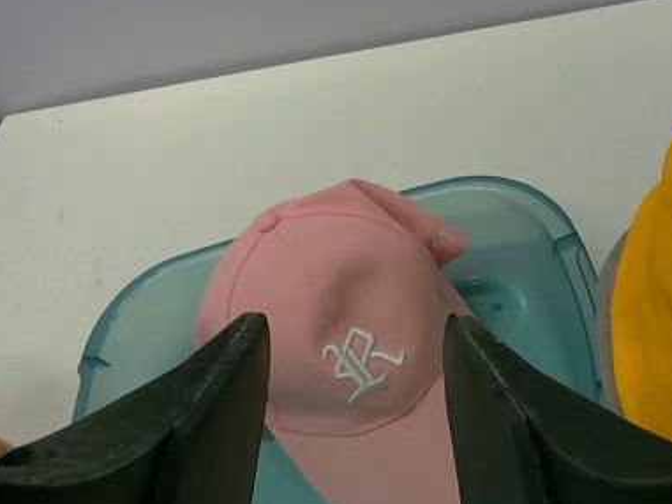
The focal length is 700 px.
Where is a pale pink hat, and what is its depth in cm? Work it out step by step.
Position in the image: (343, 263)
Endpoints: (326, 503), (336, 186)
Size in pixels = sqrt((336 - 326)**2 + (503 - 186)**2) = 317 px
Actual size ~ 20.7 cm
Depth = focal length * actual size / size in pixels = 700 * 20.7 / 317 = 45.7 cm
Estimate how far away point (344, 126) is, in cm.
68.9
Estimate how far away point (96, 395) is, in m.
0.499
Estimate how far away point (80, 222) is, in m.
0.746
